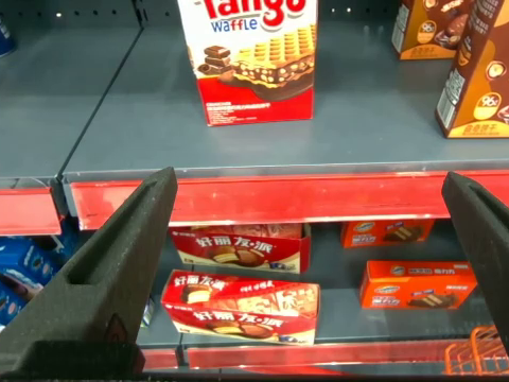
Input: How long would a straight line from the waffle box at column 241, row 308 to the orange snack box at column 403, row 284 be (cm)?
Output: About 26.2 centimeters apart.
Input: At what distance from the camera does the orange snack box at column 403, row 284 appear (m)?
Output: Depth: 0.558 meters.
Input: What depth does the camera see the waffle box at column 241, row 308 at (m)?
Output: Roughly 0.501 meters from the viewpoint.
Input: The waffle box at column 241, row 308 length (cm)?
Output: Looks like 23.0 centimeters.
